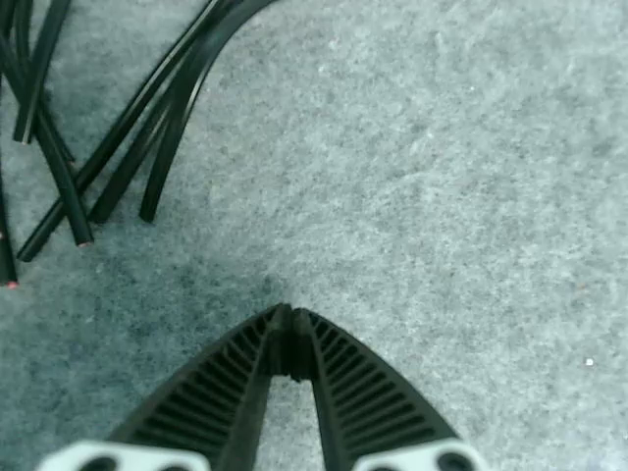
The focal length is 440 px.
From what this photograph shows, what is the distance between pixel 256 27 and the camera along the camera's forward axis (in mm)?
154

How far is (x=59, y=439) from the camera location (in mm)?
132

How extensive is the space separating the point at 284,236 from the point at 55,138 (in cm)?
8.2

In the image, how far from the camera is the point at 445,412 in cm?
13.6

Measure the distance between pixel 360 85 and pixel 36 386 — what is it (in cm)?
14.0

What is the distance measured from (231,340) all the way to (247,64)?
0.314ft

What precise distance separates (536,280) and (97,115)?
153mm

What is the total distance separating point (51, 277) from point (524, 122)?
16.2 cm

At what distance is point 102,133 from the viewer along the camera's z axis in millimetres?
147

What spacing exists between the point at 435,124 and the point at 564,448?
110 millimetres

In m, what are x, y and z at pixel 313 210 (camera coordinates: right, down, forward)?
(-0.004, -0.008, 0.145)

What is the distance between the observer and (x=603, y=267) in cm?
14.4

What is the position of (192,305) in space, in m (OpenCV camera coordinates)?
(-0.042, 0.022, 0.139)

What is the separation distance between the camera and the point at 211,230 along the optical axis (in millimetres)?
143

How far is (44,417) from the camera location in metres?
0.133

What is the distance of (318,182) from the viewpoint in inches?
5.75

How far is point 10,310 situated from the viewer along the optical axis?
13.8 cm

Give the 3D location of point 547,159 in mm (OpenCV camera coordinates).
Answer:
(74, -26, 149)
